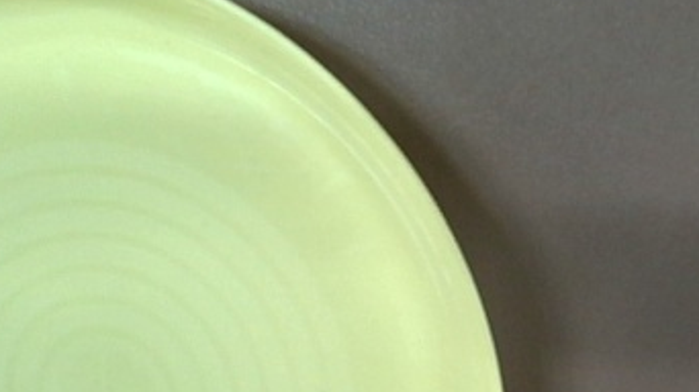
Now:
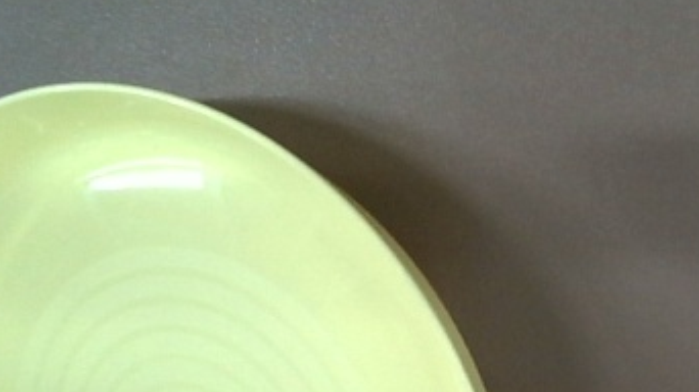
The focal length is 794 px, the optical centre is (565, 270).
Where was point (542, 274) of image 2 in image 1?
[506, 266]
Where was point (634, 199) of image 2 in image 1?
[631, 200]
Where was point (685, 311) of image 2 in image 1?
[663, 342]
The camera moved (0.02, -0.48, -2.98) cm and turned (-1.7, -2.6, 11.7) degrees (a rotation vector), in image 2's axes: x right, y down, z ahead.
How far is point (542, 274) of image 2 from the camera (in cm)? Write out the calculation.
In image 1: (506, 266)
Lens distortion: small
With the camera's turn undone = (506, 266) rotated by (1.7, 2.6, -11.7) degrees = (540, 251)
Shift in y = 251 − 274 = -23 px
Pixels from centre = 251 − 270 = -19 px
Depth = (focal length × move down − pixels from centre × move ahead) ÷ shift = (794 × (-0.48) − (-19) × (-2.98)) ÷ (-23) = (-381.12 − 56.62) ÷ (-23) = -437.74 ÷ (-23) = 19.0 cm
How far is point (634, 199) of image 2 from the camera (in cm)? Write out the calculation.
In image 1: (631, 200)
Lens distortion: small
With the camera's turn undone = (631, 200) rotated by (1.7, 2.6, -11.7) degrees = (649, 160)
Shift in y = 160 − 199 = -39 px
Pixels from centre = 160 − 270 = -110 px
Depth = (focal length × move down − pixels from centre × move ahead) ÷ shift = (794 × (-0.48) − (-110) × (-2.98)) ÷ (-39) = (-381.12 − 327.8) ÷ (-39) = -708.92 ÷ (-39) = 18.2 cm
